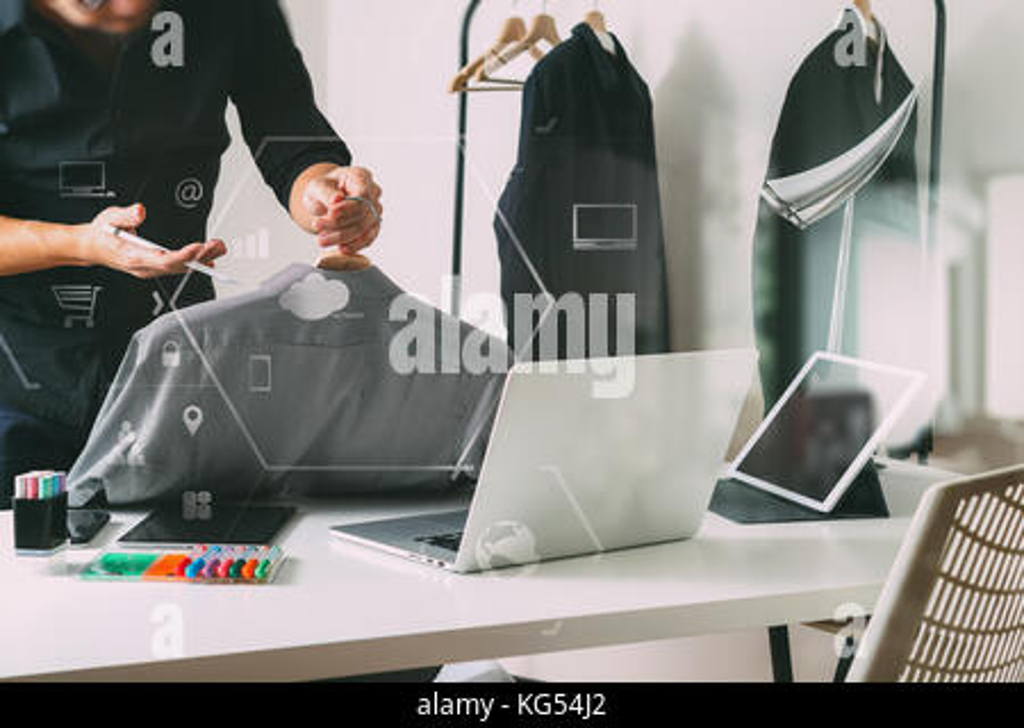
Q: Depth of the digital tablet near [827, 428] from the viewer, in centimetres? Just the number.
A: 211.6
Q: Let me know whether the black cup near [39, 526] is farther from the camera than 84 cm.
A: Yes
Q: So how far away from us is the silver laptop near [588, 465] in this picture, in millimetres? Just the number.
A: 1735
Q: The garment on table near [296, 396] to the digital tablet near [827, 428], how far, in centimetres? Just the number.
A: 65.4
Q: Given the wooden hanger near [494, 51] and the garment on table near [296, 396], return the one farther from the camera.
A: wooden hanger
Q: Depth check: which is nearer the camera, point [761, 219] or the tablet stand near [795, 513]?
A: tablet stand near [795, 513]
